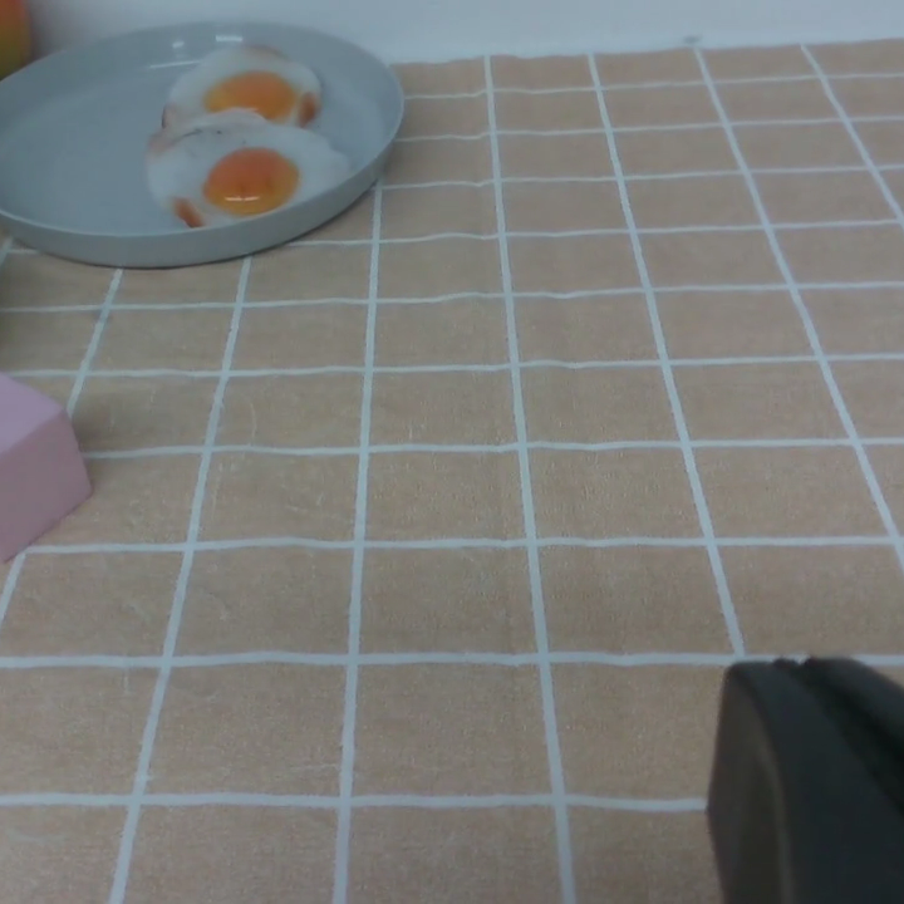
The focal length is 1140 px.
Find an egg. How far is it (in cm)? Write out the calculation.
Location: (237, 165)
Opposite edges: (148, 186), (327, 141)
Size in the image = √((327 − 148)² + (186 − 141)²) = 185 px
Real size ≈ 7.5 cm
Distance from the camera = focal length × real size ÷ size in the image = 1140 × 7.5 ÷ 185 = 46.2 cm
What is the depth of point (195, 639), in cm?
29.7
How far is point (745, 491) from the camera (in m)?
0.323
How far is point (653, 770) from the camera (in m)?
0.261
